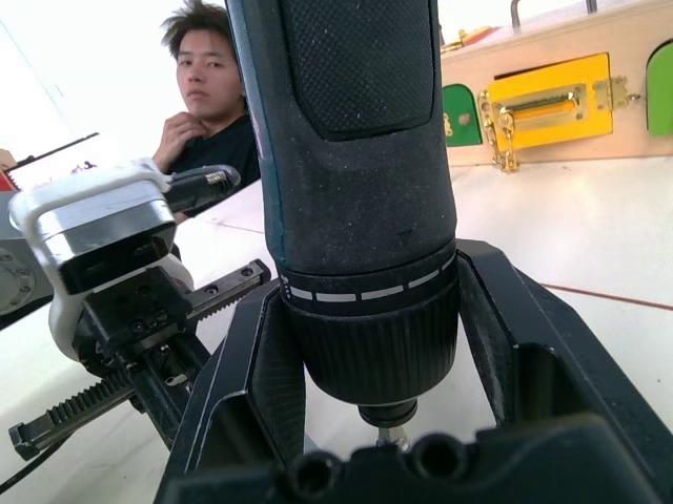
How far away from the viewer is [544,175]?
0.381 meters

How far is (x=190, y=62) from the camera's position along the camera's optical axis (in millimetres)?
863

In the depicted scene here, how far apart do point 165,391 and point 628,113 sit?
14.79 inches

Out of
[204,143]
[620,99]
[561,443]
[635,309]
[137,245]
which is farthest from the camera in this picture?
[204,143]

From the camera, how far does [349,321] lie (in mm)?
75

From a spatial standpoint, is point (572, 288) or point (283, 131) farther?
point (572, 288)

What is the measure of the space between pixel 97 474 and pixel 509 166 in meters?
0.388

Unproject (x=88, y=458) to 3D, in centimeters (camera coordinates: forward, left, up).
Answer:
(20.3, 12.4, -10.5)

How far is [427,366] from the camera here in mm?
82

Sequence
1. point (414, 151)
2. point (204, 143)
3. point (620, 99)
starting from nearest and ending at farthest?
1. point (414, 151)
2. point (620, 99)
3. point (204, 143)

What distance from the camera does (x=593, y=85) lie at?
32.0 centimetres

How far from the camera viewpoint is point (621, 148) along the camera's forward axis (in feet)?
1.124

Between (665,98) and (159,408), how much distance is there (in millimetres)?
377

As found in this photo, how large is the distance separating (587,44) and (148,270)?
351mm

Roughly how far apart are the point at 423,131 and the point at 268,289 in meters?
0.044

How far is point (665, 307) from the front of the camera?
0.216 m

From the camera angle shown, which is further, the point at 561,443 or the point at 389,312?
the point at 389,312

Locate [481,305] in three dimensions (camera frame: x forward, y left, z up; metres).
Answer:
(0.071, -0.025, -0.010)

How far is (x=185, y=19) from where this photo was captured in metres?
0.851

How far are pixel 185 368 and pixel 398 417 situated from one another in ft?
0.339

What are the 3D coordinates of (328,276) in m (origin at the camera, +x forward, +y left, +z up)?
(0.073, 0.001, -0.005)

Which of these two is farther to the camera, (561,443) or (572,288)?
(572,288)

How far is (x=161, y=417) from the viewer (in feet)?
0.471
